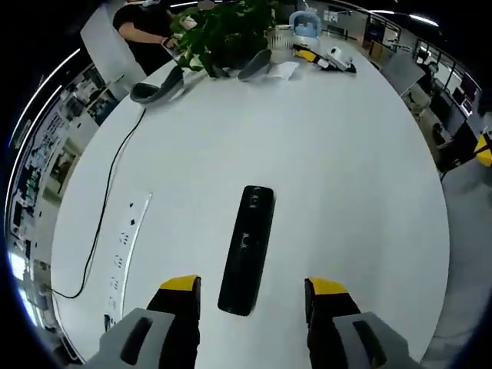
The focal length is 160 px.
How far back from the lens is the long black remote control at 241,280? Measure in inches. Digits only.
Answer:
6.1
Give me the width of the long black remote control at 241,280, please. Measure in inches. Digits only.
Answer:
1.6
